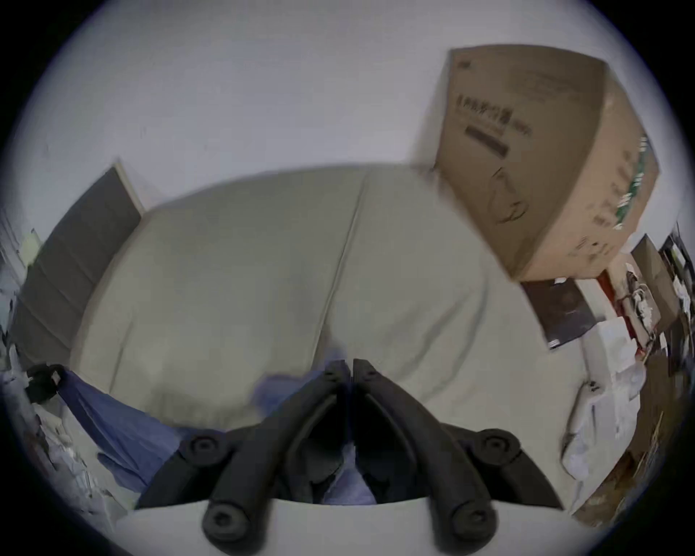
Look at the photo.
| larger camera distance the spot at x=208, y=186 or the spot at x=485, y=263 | The spot at x=208, y=186. |
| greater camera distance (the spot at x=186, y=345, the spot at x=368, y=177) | The spot at x=368, y=177. |
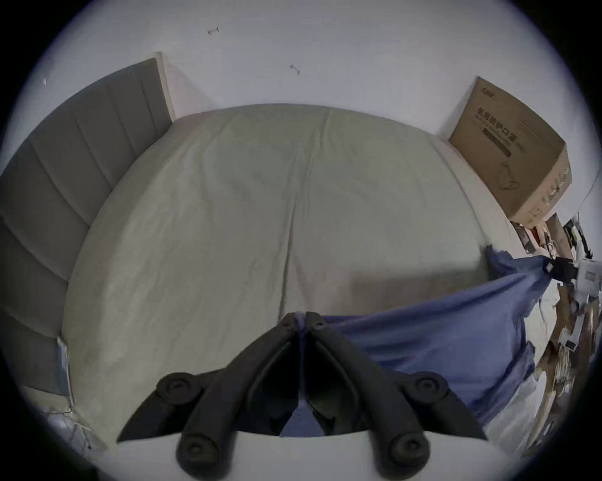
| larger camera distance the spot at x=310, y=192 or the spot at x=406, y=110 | The spot at x=406, y=110. |
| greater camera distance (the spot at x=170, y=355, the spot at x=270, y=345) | The spot at x=170, y=355. |
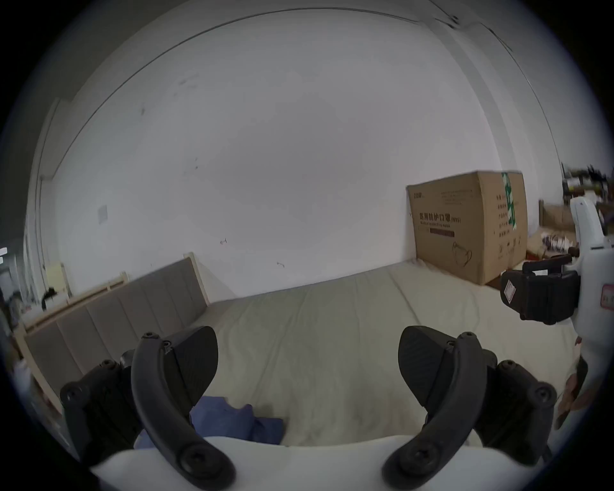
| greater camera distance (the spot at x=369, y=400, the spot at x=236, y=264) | The spot at x=236, y=264. |
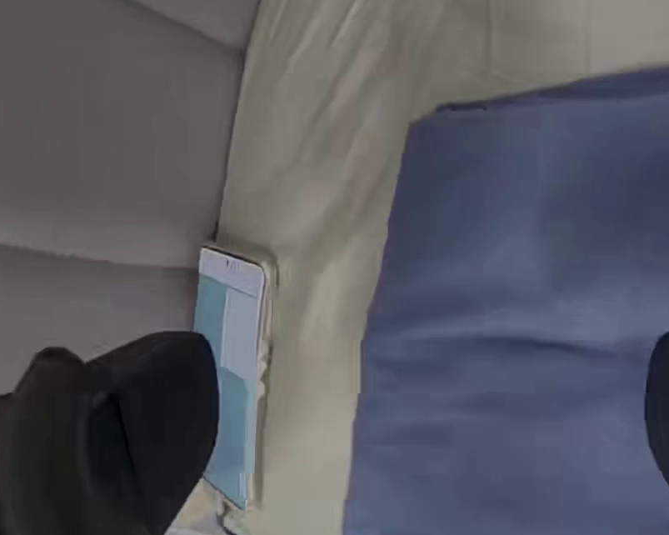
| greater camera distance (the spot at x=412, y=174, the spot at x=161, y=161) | The spot at x=161, y=161. |
